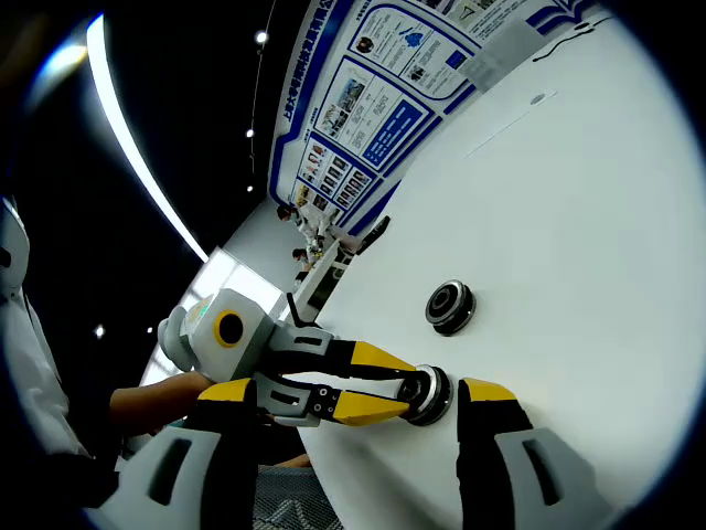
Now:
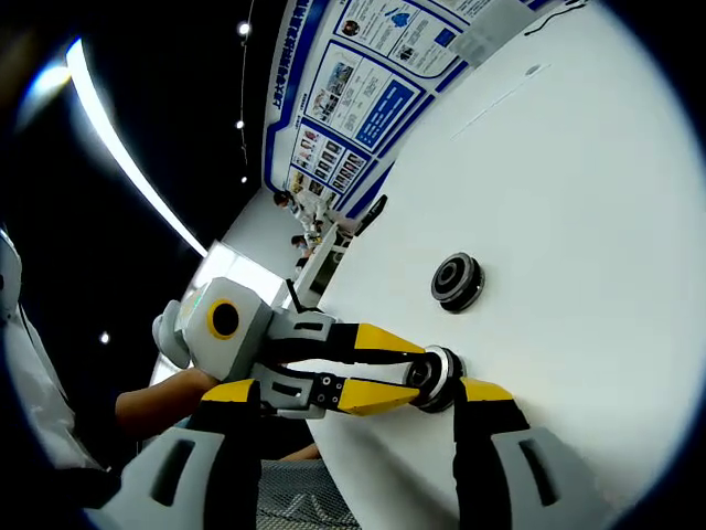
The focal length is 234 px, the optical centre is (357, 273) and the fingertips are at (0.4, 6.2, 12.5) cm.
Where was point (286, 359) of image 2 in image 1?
[285, 370]
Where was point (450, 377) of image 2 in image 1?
[438, 394]
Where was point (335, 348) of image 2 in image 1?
[332, 362]
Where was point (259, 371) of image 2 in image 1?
[260, 379]
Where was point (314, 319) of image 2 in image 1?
[314, 334]
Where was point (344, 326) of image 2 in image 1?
[342, 342]
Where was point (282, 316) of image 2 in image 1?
[283, 329]
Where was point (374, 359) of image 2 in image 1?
[368, 374]
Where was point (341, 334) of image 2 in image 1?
[338, 349]
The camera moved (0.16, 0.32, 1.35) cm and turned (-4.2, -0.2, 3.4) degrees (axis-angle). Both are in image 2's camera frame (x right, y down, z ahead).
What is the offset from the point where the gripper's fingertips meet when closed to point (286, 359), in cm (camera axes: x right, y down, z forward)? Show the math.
Match in image 1: (285, 370)
Lens distortion: small
Corrected for the turn = (285, 370) rotated by (4.2, 0.2, -3.4) degrees = (293, 354)
Parallax in x = 293 - 286 = 7 px, too small to triangulate
Depth by eye: about 18.2 cm
Right of the camera: about -6.0 cm
Down from the camera: about 7.3 cm
From the fingertips = (right, down, depth) - fingertips = (-6.0, 7.3, 18.2) - (0.4, 6.2, 12.5) = (-6.4, 1.1, 5.7) cm
Between the fingers? no
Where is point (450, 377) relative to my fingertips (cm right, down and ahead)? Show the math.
Match in image 1: (438, 394)
Lens distortion: too large to triangulate
Depth by eye: about 11.6 cm
Right of the camera: about 5.3 cm
Down from the camera: about 5.9 cm
From the fingertips = (right, down, depth) - fingertips = (5.3, 5.9, 11.6) - (0.4, 6.2, 12.5) = (4.9, -0.3, -0.9) cm
Between the fingers? maybe
